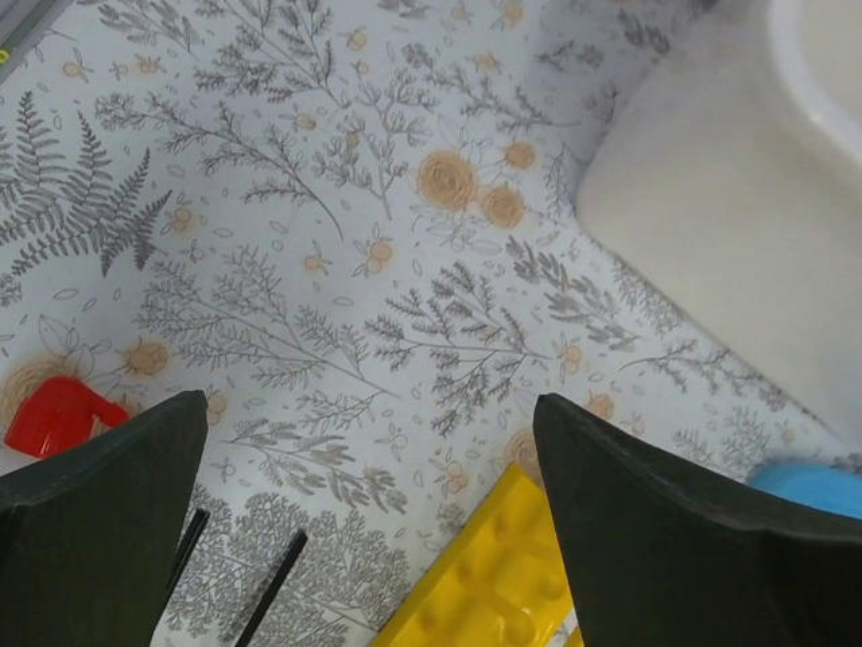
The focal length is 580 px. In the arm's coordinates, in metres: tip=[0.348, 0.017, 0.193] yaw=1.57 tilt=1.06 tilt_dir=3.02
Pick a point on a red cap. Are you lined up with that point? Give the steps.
Red cap: pixel (57, 414)
Going straight down, the gripper lands at: (306, 418)
Gap right in the image ≈ -0.117 m
Gap up in the image ≈ -0.001 m
Image right, in the arm's axes = (cos(yaw), sin(yaw)) = (cos(1.57), sin(1.57)) = (0.001, 1.000)
Image up, in the arm's axes = (-sin(yaw), cos(yaw)) = (-1.000, 0.001)
Move = gap right × image right + gap up × image up = -0.117 × (0.001, 1.000) + (-0.001) × (-1.000, 0.001) = (0.001, -0.117) m
Goal = tip + move = (0.348, 0.017) + (0.001, -0.117) = (0.349, -0.100) m
Distance to move = √(0.001² + (-0.117)²) = 0.117 m
Lined up (within 0.02 m)? 0.117 ≥ 0.02, so no
